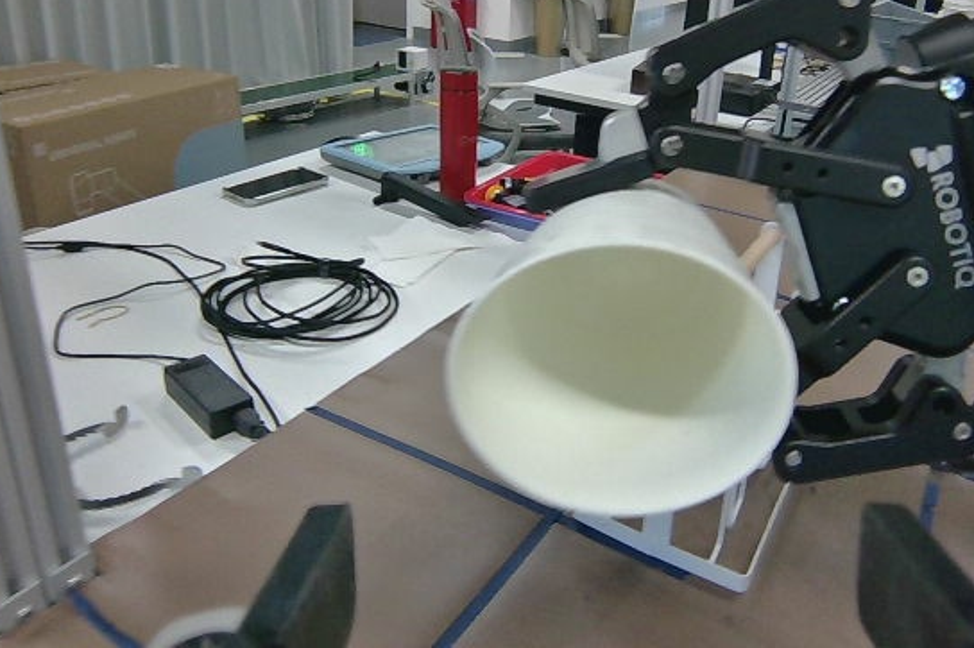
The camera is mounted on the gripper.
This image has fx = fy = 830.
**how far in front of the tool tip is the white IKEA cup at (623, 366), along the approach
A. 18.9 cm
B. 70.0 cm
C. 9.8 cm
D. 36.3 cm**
C

